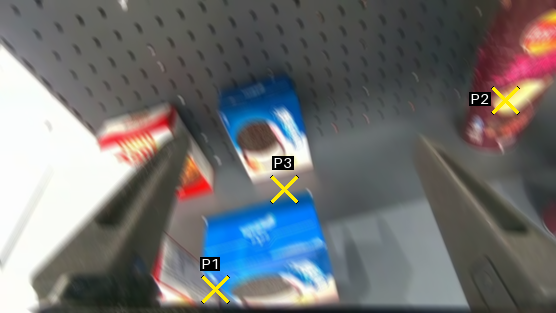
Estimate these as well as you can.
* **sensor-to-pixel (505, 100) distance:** 32.5 cm
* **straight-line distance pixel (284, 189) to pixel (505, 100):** 29.5 cm
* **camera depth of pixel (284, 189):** 42.7 cm
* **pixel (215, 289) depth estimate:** 34.1 cm
